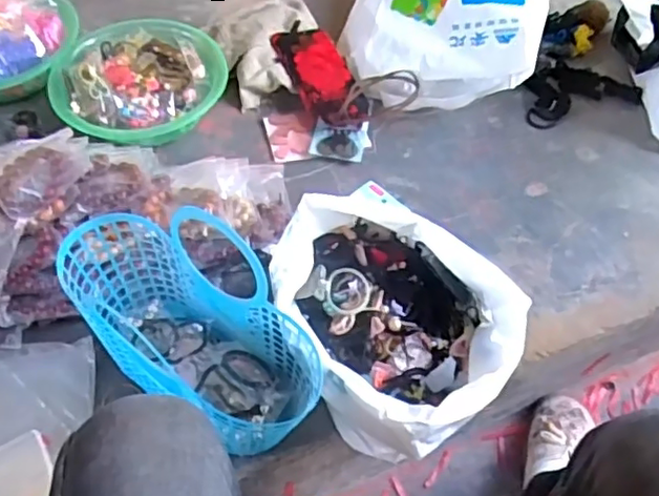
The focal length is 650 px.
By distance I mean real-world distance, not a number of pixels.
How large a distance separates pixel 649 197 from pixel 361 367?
0.503m

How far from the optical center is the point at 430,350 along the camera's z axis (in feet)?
2.350

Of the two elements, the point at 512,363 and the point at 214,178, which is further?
the point at 214,178

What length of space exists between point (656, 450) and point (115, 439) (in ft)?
1.171

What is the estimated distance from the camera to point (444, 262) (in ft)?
2.303

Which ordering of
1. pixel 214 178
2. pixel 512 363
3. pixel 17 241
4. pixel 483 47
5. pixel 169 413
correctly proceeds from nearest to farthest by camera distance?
pixel 169 413, pixel 512 363, pixel 17 241, pixel 214 178, pixel 483 47

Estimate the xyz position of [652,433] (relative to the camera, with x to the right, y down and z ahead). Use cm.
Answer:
(21.0, 12.0, 42.3)

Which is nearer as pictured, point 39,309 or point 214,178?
point 39,309

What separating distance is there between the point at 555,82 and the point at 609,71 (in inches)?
3.47

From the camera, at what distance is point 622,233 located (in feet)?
2.856

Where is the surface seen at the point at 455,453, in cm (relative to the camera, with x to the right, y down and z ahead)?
(17.2, 27.8, 88.3)

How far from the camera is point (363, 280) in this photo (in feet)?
2.391

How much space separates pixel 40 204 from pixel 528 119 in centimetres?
69.1

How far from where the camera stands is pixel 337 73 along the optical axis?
98.3 cm

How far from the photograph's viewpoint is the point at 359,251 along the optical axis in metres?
0.738

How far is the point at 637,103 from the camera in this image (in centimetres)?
99.8

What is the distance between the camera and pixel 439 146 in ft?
3.105

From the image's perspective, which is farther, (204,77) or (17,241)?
(204,77)

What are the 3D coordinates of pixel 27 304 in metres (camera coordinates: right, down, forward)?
(-0.339, 0.063, 0.732)

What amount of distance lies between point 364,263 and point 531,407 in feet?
1.150

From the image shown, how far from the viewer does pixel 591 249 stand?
0.846 m

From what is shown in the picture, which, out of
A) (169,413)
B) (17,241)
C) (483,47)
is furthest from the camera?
(483,47)

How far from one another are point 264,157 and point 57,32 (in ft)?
1.190
